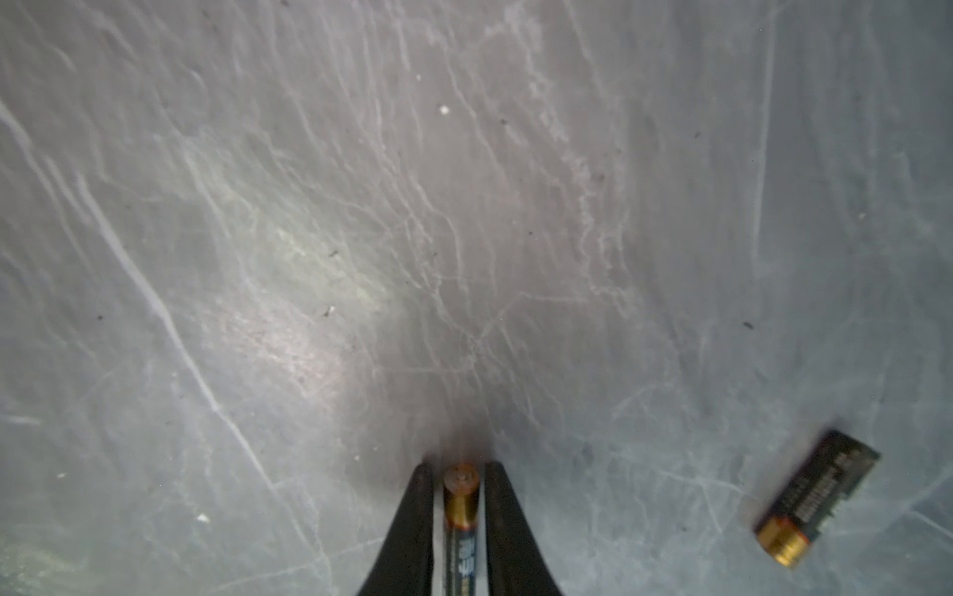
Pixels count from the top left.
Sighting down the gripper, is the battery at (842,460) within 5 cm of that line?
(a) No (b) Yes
a
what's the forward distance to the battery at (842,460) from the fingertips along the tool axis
0.005 m.
